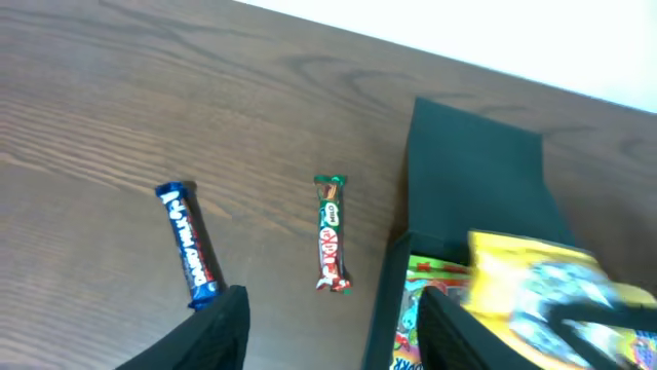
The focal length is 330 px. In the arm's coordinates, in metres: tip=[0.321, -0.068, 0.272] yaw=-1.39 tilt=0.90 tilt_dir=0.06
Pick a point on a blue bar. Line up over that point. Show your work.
Blue bar: pixel (190, 245)
Where the gripper would land: (288, 330)
Offset right in the image ≈ -0.107 m
Offset up in the image ≈ 0.080 m
Image right, in the arm's axes = (cos(yaw), sin(yaw)) = (cos(-1.39), sin(-1.39)) = (0.180, -0.984)
Image up, in the arm's axes = (-sin(yaw), cos(yaw)) = (0.984, 0.180)
Move = offset right × image right + offset up × image up = -0.107 × (0.180, -0.984) + 0.080 × (0.984, 0.180) = (0.059, 0.120) m
Target = tip + move = (0.321, -0.068) + (0.059, 0.120) = (0.380, 0.052) m
Distance to move = √(0.059² + 0.120²) = 0.134 m
Lined up to begin with (within 0.02 m)? 0.134 ≥ 0.02, so no
